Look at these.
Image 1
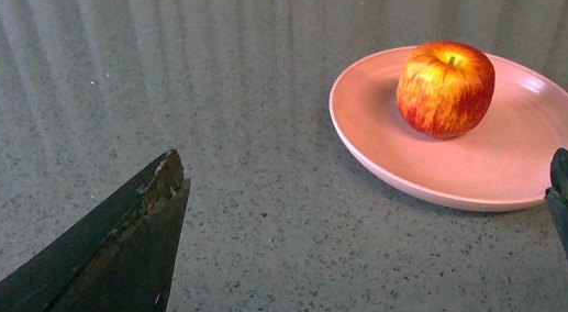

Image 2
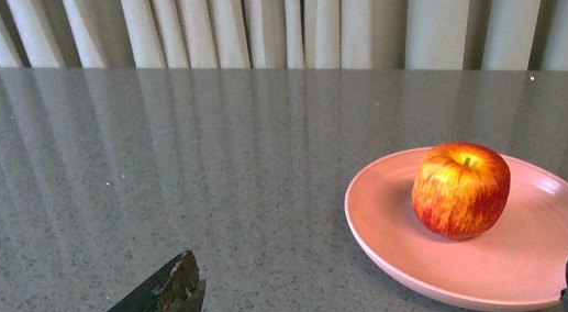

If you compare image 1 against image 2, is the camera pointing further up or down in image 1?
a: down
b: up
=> a
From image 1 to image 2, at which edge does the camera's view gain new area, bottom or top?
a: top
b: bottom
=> a
